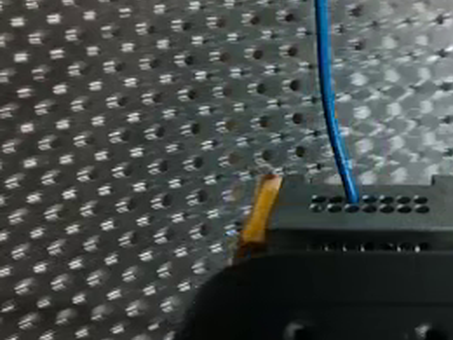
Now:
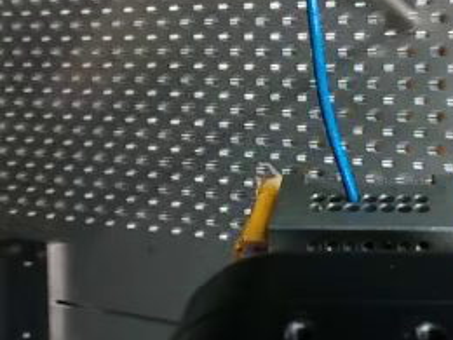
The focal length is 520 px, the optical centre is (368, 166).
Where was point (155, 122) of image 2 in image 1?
out of view
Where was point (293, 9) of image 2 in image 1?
out of view
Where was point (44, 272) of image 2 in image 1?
out of view
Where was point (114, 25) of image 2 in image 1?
out of view
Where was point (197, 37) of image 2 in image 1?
out of view
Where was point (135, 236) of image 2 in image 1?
out of view
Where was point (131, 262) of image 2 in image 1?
out of view
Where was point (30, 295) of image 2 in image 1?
out of view
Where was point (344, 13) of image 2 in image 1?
out of view
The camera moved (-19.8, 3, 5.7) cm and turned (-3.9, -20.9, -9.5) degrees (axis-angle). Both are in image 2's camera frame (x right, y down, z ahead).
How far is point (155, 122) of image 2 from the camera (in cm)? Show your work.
Match in image 1: out of view, so can't triangulate
Depth ≈ 39.3 cm
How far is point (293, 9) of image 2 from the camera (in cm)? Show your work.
Match in image 1: out of view, so can't triangulate
Depth ≈ 35.1 cm
